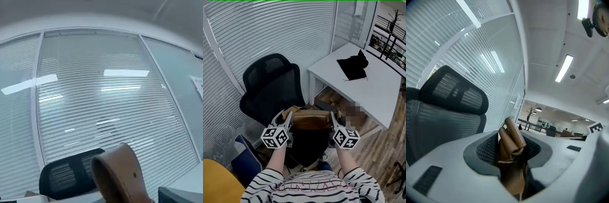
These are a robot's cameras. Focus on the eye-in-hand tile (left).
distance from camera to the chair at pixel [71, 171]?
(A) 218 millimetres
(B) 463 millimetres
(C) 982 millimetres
(B) 463 millimetres
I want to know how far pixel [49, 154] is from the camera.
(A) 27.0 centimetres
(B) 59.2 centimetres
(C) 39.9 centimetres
(B) 59.2 centimetres
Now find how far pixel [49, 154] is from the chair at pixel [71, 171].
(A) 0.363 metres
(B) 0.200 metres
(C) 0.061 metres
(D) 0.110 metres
(B) 0.200 metres
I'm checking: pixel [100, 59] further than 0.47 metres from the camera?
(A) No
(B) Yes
(B) Yes
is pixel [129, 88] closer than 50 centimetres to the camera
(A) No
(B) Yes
(A) No
